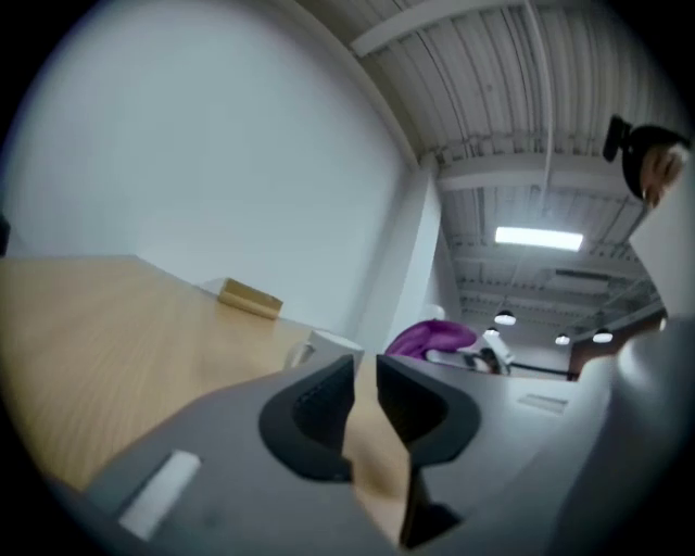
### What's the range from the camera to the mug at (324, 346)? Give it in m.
0.193 m

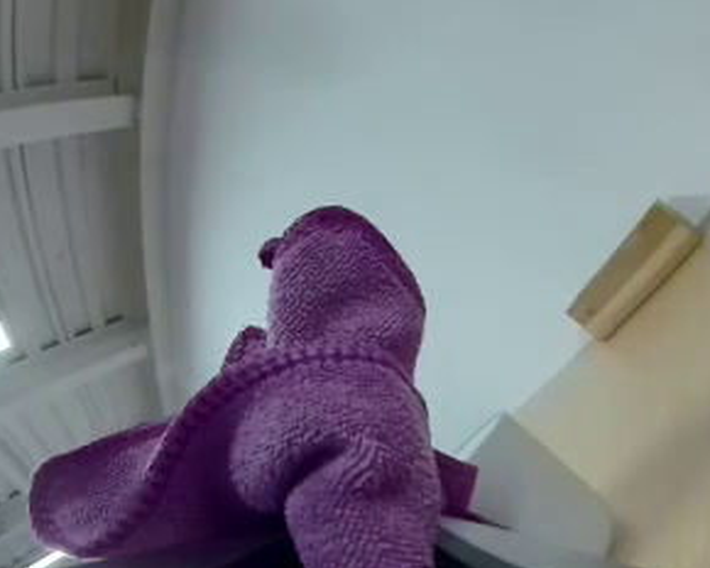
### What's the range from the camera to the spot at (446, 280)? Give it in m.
0.867 m

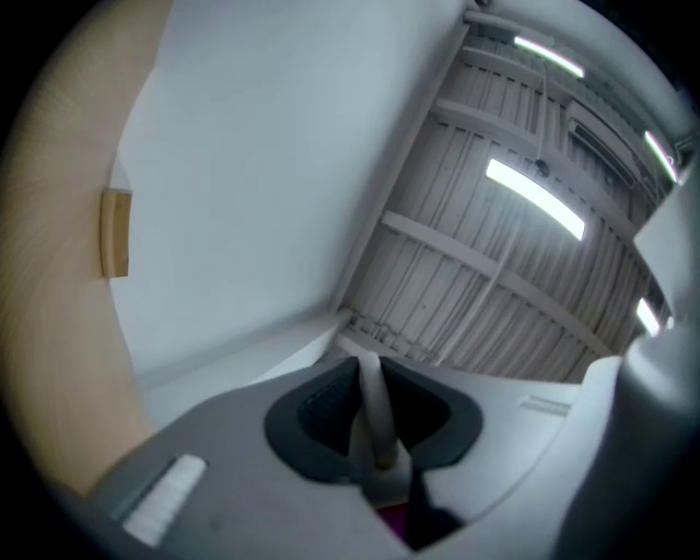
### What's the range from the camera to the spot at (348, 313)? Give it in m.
2.169 m

